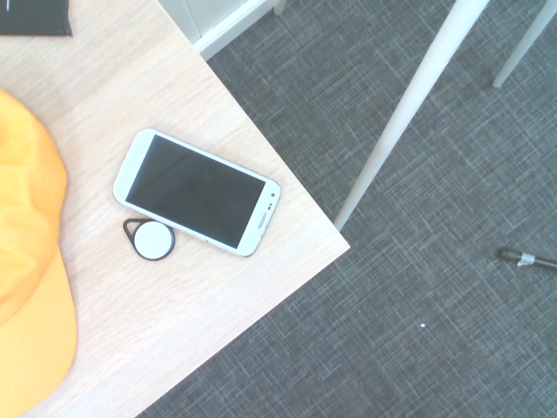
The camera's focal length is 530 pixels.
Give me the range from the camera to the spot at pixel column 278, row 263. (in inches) About 19.2 in.
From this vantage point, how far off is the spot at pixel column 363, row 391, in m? About 1.216 m.
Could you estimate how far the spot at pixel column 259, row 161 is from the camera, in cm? About 49.6 cm.
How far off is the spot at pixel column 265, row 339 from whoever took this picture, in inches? About 48.1 in.
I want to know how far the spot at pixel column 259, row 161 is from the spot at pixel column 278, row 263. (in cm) About 9.7 cm.
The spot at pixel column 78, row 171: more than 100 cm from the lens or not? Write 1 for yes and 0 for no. 0
